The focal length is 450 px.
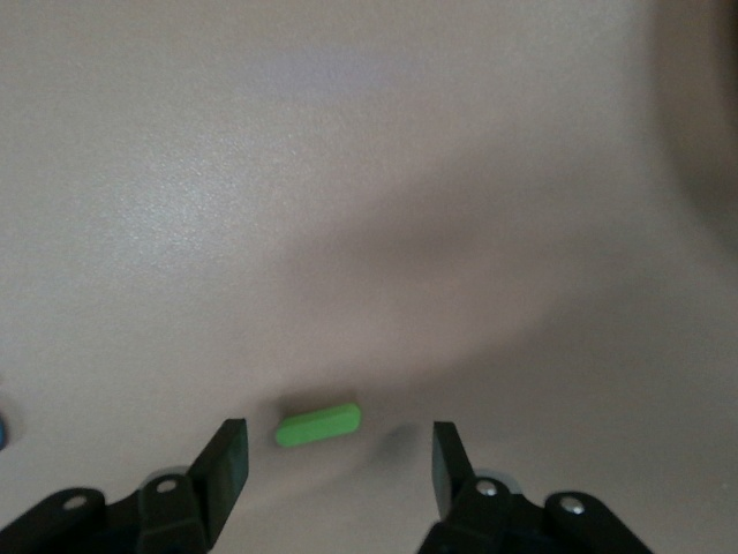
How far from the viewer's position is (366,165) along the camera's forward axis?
15.9 cm

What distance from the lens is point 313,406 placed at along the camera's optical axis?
0.17 meters

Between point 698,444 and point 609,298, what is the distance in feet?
0.23

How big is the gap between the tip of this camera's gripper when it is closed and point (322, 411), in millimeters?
13

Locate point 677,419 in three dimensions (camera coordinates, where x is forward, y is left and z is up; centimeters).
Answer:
(17.0, -11.8, -5.4)

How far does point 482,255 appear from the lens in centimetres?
16.2

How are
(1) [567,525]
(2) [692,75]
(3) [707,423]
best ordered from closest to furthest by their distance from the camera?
(1) [567,525] → (2) [692,75] → (3) [707,423]

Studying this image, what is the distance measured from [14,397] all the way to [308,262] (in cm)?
13.0

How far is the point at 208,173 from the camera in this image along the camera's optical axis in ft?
0.53

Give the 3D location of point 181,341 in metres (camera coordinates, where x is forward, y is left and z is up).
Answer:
(0.170, 0.073, -0.024)

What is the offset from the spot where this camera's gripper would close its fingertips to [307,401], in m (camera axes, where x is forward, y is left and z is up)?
(0.009, 0.014, 0.013)

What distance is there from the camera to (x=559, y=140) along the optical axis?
0.510 feet

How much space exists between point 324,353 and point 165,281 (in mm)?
66

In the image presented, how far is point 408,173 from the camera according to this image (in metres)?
0.16

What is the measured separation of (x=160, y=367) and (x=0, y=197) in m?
0.09

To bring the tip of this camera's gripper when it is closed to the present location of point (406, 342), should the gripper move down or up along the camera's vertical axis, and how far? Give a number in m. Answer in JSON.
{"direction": "up", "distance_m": 0.036}

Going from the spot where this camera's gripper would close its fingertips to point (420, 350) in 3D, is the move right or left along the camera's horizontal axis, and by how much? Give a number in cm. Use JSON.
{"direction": "right", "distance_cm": 2.9}

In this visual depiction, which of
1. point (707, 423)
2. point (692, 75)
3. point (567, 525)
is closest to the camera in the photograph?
point (567, 525)

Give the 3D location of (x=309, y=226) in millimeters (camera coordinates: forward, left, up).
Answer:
(162, 23, 19)

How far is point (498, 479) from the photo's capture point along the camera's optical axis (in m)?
0.11

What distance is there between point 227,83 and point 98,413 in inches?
5.37

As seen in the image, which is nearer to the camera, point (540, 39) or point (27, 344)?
point (540, 39)

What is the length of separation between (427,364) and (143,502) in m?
0.10

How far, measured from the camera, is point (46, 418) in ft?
0.58

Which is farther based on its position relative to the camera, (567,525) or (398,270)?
(398,270)

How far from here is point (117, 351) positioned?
171mm

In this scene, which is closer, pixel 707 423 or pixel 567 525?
pixel 567 525
